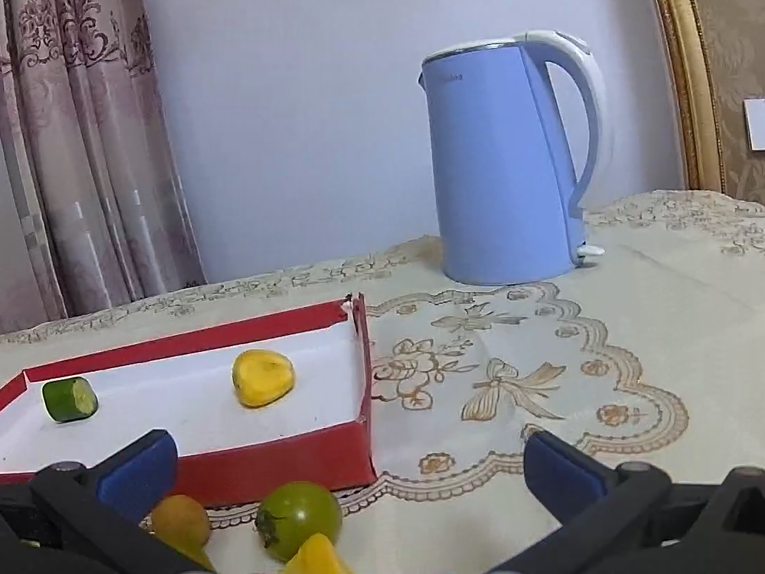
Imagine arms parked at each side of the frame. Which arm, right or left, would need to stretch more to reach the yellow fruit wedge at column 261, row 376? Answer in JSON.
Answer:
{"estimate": "right"}
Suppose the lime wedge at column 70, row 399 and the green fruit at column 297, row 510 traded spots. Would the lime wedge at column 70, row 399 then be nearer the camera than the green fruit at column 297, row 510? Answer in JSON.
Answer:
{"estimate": "yes"}
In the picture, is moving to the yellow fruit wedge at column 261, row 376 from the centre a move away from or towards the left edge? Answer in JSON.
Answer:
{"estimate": "towards"}
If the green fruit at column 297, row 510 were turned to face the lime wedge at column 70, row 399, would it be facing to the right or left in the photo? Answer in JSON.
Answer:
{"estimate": "left"}
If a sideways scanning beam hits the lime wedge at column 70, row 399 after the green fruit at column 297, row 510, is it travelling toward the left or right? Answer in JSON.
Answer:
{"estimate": "left"}
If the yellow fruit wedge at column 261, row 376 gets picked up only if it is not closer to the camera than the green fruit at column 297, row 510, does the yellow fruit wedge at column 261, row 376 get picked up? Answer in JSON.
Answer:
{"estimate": "yes"}
